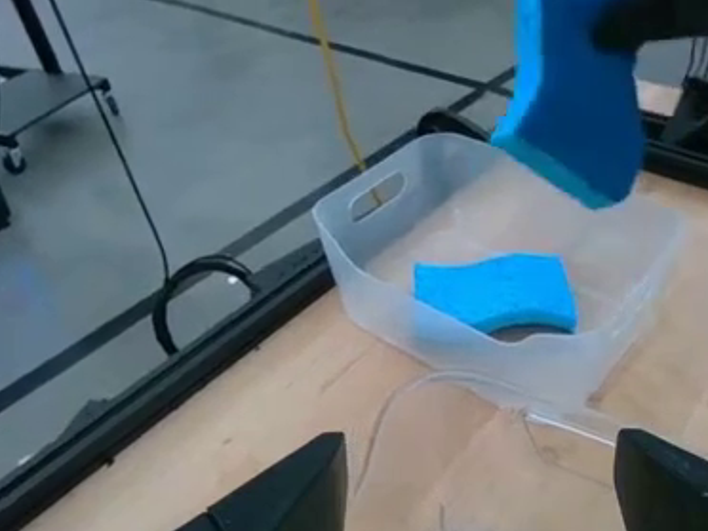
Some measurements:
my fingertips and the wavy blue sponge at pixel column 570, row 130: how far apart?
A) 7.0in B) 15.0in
A) 7.0in
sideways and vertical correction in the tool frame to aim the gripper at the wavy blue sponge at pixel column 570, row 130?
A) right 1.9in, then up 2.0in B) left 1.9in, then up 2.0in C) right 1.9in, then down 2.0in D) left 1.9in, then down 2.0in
A) right 1.9in, then up 2.0in
